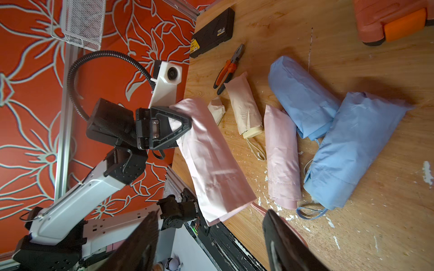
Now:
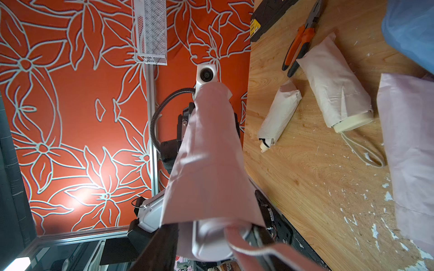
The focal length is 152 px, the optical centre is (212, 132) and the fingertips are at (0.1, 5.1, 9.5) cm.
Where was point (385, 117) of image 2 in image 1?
[266, 130]
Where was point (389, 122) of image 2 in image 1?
[267, 133]
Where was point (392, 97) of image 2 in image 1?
[269, 119]
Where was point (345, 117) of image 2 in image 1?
[248, 128]
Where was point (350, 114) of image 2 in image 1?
[251, 126]
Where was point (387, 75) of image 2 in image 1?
[268, 106]
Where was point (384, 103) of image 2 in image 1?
[266, 122]
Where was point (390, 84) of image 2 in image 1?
[269, 111]
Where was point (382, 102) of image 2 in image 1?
[266, 121]
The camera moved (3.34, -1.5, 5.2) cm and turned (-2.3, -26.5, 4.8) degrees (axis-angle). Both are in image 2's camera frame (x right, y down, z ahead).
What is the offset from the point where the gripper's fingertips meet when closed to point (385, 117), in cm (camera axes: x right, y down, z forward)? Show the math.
Same point in image 1: (266, 130)
Lens distortion: small
Without the rotation = (266, 130) rotated by (2.3, 26.5, -4.8) degrees = (369, 112)
Disparity in x = 369 − 385 = -16 px
Pixels from centre = 369 − 212 = 157 px
Depth = (focal length × move right − pixels from centre × move ahead) ÷ disparity = (152 × 3.34 − 157 × 5.2) ÷ (-16) = (507.68 − 816.4) ÷ (-16) = -308.72 ÷ (-16) = 19.3 cm
Right of the camera ≈ 22.0 cm
Down from the camera ≈ -1.7 cm
Offset = (right, down, depth) − fingertips = (22.0, -1.7, 19.3) − (0.1, 5.1, 9.5) = (21.9, -6.8, 9.8) cm
Between the fingers? no
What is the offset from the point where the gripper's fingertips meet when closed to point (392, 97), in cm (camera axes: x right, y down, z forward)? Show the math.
Same point in image 1: (269, 119)
Lens distortion: small
Without the rotation = (269, 119) rotated by (2.3, 26.5, -4.8) degrees = (374, 96)
Disparity in x = 374 − 392 = -18 px
Pixels from centre = 374 − 212 = 162 px
Depth = (focal length × move right − pixels from centre × move ahead) ÷ disparity = (152 × 3.34 − 162 × 5.2) ÷ (-18) = (507.68 − 842.4) ÷ (-18) = -334.72 ÷ (-18) = 18.6 cm
Right of the camera ≈ 22.1 cm
Down from the camera ≈ -3.9 cm
Offset = (right, down, depth) − fingertips = (22.1, -3.9, 18.6) − (0.1, 5.1, 9.5) = (22.0, -9.0, 9.1) cm
Between the fingers? no
